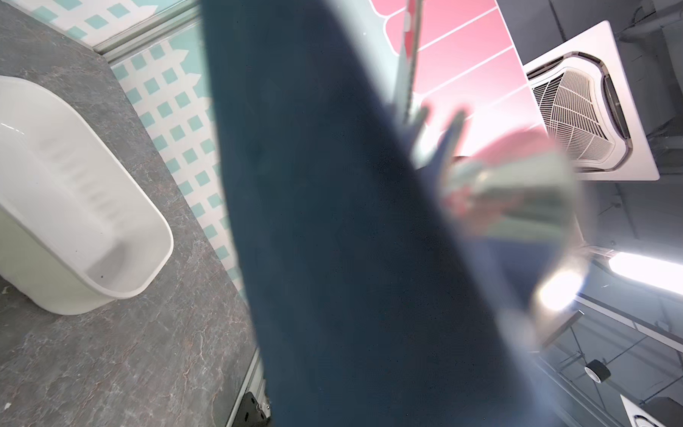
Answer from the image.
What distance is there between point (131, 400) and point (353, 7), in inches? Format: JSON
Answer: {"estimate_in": 32.1}
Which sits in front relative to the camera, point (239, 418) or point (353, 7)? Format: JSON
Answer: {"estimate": "point (239, 418)"}
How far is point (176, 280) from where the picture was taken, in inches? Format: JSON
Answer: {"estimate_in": 18.3}
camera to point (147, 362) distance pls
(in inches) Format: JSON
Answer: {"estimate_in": 13.7}
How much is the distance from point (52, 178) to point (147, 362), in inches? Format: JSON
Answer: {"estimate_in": 10.0}
